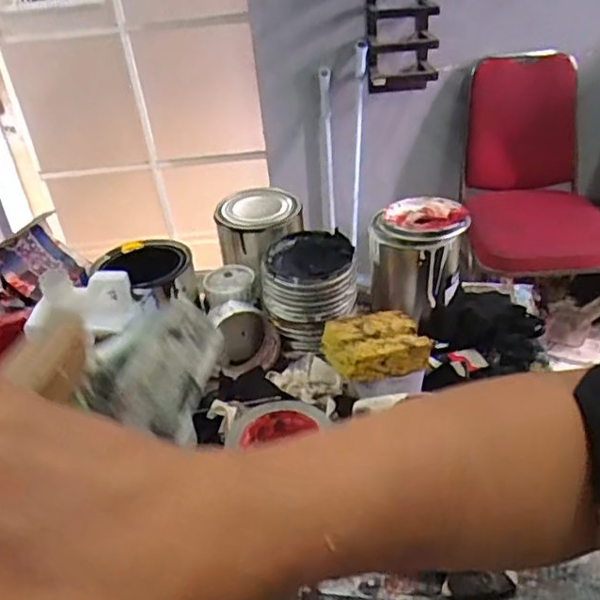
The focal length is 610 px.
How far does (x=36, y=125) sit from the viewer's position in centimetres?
218.0

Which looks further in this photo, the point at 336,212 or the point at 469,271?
the point at 336,212

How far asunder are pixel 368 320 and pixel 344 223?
1675 mm

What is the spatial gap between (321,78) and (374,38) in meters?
0.198

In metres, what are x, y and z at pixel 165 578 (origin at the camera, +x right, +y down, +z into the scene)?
(-0.039, 0.081, 0.180)

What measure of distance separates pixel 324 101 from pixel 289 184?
48.2 centimetres

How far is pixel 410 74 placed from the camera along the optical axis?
1807 millimetres

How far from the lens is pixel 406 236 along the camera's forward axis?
0.693m

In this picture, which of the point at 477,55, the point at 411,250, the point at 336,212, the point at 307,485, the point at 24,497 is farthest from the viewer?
the point at 336,212

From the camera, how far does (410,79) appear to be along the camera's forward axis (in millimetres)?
1818

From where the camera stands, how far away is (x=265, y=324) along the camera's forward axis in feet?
2.271

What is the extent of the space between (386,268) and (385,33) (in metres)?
1.257

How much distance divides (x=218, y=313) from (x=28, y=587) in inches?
20.06

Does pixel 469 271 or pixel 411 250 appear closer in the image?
pixel 411 250

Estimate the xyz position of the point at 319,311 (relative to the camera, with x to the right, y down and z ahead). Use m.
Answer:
(0.021, 0.013, 0.664)

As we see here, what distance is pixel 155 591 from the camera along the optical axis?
0.582 feet

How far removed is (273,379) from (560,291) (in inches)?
74.47

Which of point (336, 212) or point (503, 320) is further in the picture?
point (336, 212)

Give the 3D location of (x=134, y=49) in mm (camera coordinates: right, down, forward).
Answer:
(-546, -830, 2003)

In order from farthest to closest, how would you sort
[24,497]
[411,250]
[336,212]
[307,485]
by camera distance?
[336,212] > [411,250] > [307,485] > [24,497]

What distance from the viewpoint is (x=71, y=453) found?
0.190 m

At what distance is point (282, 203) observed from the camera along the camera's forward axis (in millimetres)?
763

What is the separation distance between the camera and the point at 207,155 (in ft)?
7.289
